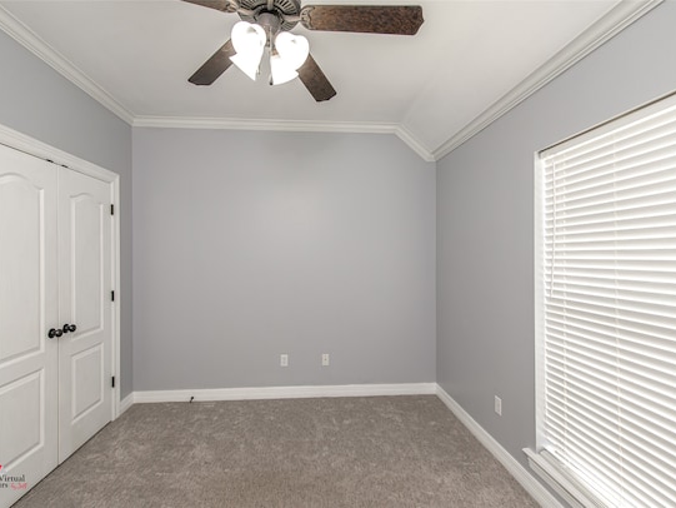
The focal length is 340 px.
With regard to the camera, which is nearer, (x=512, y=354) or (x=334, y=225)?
(x=512, y=354)

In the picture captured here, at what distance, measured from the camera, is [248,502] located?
6.55 ft

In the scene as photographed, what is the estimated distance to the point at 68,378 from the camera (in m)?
2.46

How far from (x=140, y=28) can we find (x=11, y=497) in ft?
9.03

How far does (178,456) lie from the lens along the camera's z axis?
2.47 metres

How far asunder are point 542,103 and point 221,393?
3517 millimetres

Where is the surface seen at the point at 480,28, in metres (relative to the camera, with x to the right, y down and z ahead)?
(0.79, -1.25, 1.86)

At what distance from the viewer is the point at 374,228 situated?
3486 mm

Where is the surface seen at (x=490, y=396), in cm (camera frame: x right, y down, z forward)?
(112, 103, 245)

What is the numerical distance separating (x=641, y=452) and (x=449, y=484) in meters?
1.12

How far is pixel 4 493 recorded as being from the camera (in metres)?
1.96

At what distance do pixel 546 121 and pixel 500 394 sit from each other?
177 centimetres

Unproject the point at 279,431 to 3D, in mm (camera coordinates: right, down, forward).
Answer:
(-464, 1418, 2775)

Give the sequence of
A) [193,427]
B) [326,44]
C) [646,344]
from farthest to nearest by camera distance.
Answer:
[193,427]
[326,44]
[646,344]

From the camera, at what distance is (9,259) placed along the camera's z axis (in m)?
1.98

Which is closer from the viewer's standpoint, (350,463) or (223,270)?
(350,463)

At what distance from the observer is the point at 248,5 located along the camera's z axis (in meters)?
1.47

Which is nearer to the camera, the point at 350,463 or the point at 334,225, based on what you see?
the point at 350,463

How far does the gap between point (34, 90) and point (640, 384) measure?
3.52m

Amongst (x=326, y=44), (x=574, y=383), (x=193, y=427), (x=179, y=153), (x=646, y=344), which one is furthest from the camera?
(x=179, y=153)

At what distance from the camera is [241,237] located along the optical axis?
342 centimetres

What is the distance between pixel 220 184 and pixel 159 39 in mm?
1412

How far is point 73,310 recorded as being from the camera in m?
2.52
